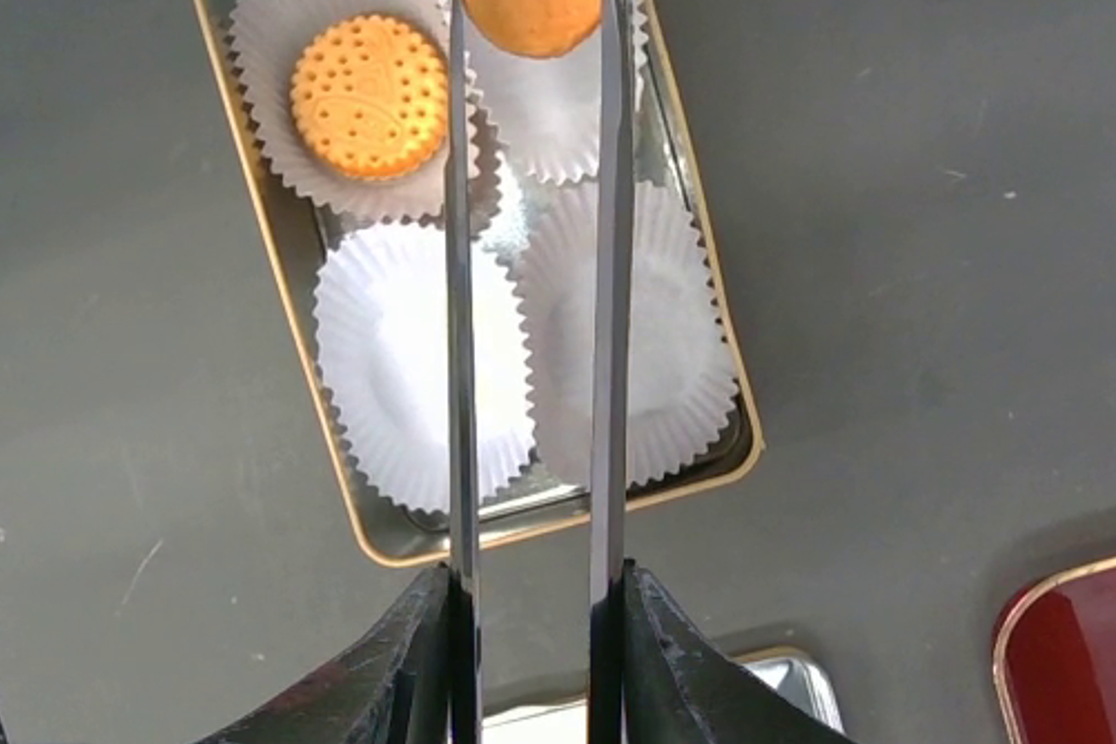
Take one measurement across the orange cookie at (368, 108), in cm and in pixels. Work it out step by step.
Actual size: about 4.8 cm
Opposite edges: (368, 16), (368, 179)
Size in pixels = 179 - 16 = 163 px
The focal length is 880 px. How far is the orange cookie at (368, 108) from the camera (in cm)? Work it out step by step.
Depth = focal length * actual size / size in pixels = 880 * 4.8 / 163 = 25.9 cm
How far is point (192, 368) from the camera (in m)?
0.29
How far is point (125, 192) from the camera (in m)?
0.28
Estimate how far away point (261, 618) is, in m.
0.30
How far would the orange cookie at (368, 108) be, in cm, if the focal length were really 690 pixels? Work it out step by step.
Depth = focal length * actual size / size in pixels = 690 * 4.8 / 163 = 20.3 cm
